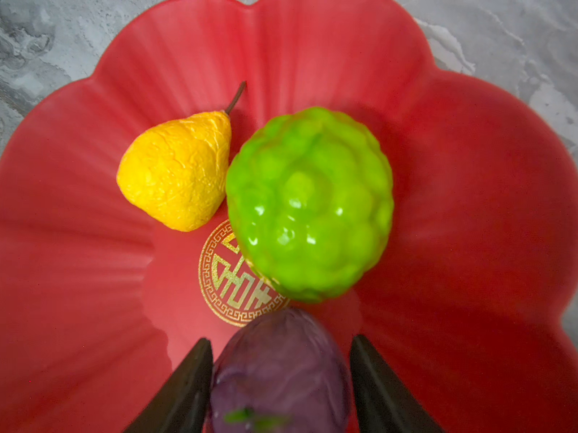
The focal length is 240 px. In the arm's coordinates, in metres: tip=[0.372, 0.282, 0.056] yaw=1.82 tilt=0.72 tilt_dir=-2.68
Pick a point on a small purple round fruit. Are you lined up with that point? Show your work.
Small purple round fruit: pixel (278, 371)
Where the gripper would land if it went straight down: (275, 350)
Offset right in the image ≈ 0.003 m
Offset up in the image ≈ -0.003 m
Image right, in the arm's axes = (cos(yaw), sin(yaw)) = (cos(1.82), sin(1.82)) = (-0.247, 0.969)
Image up, in the arm's axes = (-sin(yaw), cos(yaw)) = (-0.969, -0.247)
Move = offset right × image right + offset up × image up = 0.003 × (-0.247, 0.969) + (-0.003) × (-0.969, -0.247) = (0.002, 0.004) m
Target = tip + move = (0.372, 0.282) + (0.002, 0.004) = (0.374, 0.286) m
Length of the move = √(0.002² + 0.004²) = 0.004 m
Lined up (within 0.02 m)? 0.004 < 0.02, so yes
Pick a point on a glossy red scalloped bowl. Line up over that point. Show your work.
Glossy red scalloped bowl: pixel (60, 300)
Where the gripper would land if it went straight down: (275, 350)
Offset right in the image ≈ -0.121 m
Offset up in the image ≈ 0.015 m
Image right, in the arm's axes = (cos(yaw), sin(yaw)) = (cos(1.82), sin(1.82)) = (-0.247, 0.969)
Image up, in the arm's axes = (-sin(yaw), cos(yaw)) = (-0.969, -0.247)
Move = offset right × image right + offset up × image up = -0.121 × (-0.247, 0.969) + 0.015 × (-0.969, -0.247) = (0.015, -0.121) m
Target = tip + move = (0.372, 0.282) + (0.015, -0.121) = (0.387, 0.161) m
Length of the move = √(0.015² + (-0.121)²) = 0.122 m
Lined up already (within 0.02 m)? 0.122 ≥ 0.02, so no
